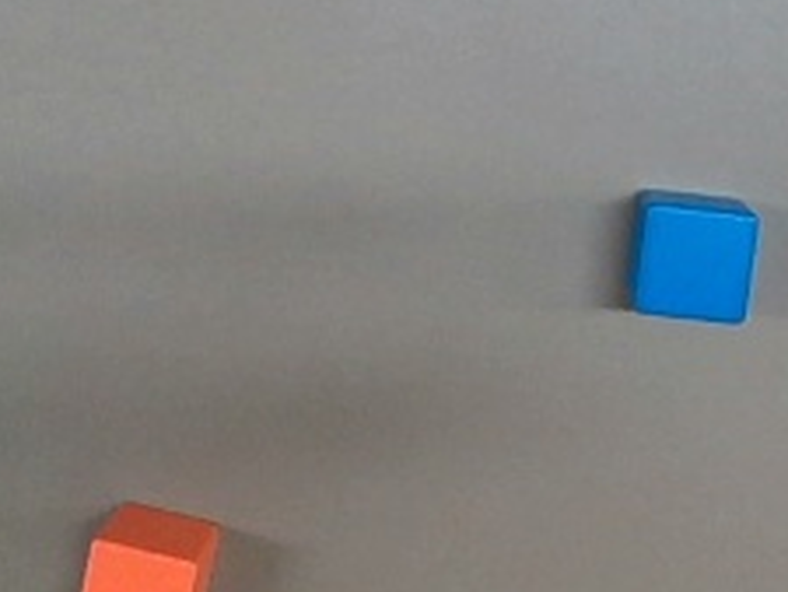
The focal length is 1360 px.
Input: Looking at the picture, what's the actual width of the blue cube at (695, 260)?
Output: Just about 5.6 cm.
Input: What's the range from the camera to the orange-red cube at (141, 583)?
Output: Roughly 62.3 cm from the viewpoint.
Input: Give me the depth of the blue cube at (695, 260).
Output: 59.3 cm or so.
